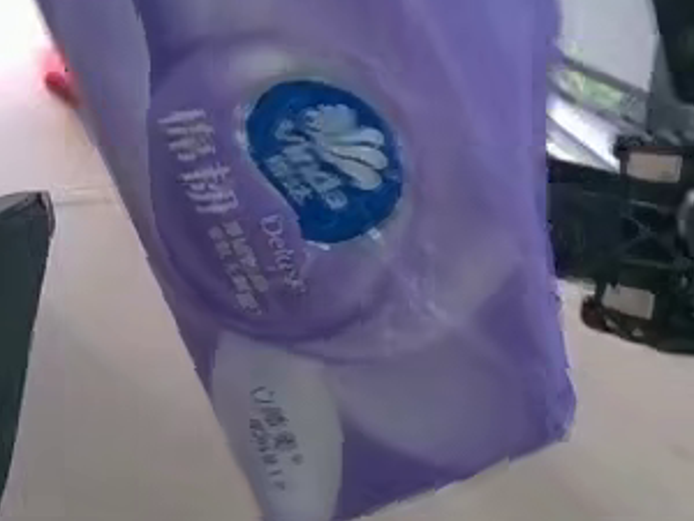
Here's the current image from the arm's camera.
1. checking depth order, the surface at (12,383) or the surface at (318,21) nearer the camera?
surface at (12,383)
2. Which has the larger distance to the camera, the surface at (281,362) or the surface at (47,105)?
surface at (47,105)
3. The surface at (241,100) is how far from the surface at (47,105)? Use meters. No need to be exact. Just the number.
0.38
